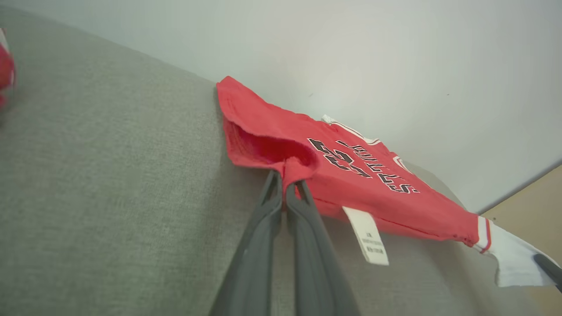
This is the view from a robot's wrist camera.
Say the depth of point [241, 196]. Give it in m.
0.199 m.
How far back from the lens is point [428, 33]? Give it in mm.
483 mm.
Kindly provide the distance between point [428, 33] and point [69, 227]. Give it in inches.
27.5 in.
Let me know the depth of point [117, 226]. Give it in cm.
13.6 cm.
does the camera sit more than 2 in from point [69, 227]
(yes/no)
Yes.
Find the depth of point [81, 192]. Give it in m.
0.138 m.
